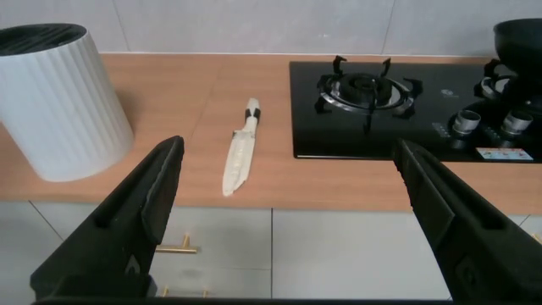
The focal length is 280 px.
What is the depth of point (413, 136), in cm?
51.6
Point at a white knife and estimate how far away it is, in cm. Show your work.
Pixel: (241, 147)
Opposite edges: (230, 145), (252, 150)
Size in pixels = √((252 - 230)² + (150 - 145)²) = 23 px
Physical size ≈ 3.9 cm
Depth = focal length · physical size / size in pixels = 280 · 3.9 / 23 = 47.5 cm
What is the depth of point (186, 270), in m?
0.634
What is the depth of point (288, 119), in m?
0.561
